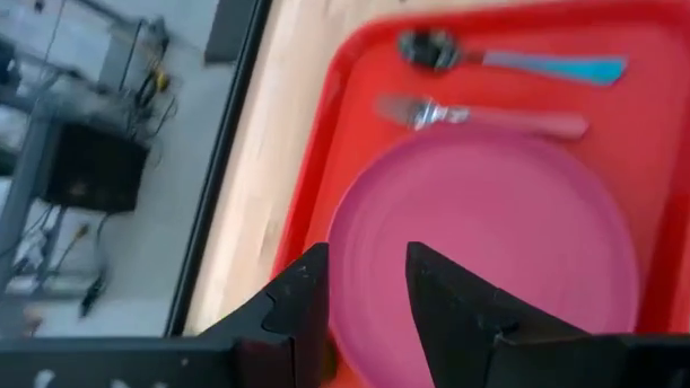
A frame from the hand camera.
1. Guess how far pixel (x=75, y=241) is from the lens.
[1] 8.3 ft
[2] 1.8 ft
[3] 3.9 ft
1
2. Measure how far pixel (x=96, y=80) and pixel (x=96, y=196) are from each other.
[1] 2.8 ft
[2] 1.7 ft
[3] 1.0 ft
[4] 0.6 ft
1
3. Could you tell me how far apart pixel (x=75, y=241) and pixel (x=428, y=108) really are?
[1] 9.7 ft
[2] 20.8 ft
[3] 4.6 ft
1
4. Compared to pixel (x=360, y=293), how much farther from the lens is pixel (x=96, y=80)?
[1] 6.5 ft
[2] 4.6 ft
1
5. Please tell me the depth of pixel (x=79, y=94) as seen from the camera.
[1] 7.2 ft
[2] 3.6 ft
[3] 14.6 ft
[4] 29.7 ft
1
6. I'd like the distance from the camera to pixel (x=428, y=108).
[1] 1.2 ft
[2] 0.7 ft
1
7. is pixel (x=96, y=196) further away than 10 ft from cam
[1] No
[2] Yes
1
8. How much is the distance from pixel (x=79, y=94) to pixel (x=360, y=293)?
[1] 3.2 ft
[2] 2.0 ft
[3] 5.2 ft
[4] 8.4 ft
4
